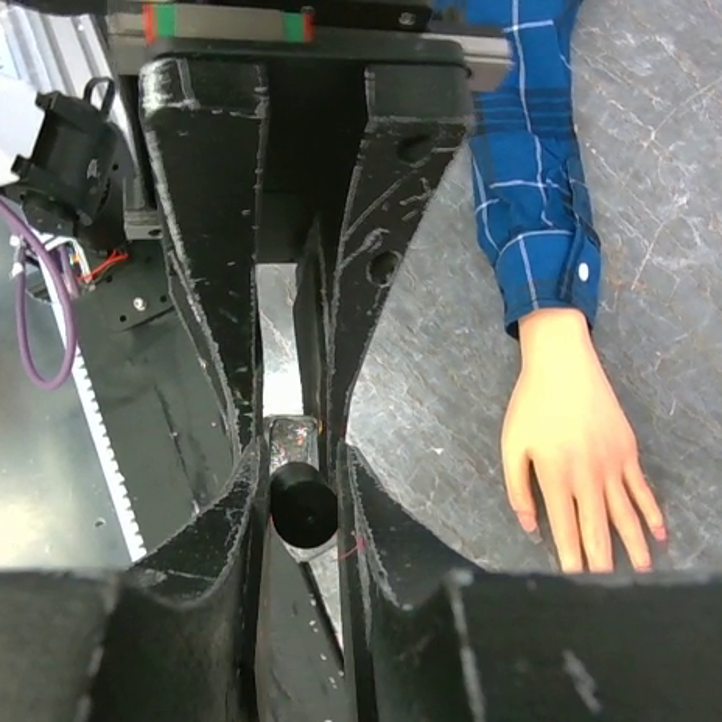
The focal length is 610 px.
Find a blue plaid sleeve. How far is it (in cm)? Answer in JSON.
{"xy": [539, 240], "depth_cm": 42.0}
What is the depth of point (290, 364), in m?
0.50
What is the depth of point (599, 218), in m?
0.47
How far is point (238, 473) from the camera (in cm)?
12.4
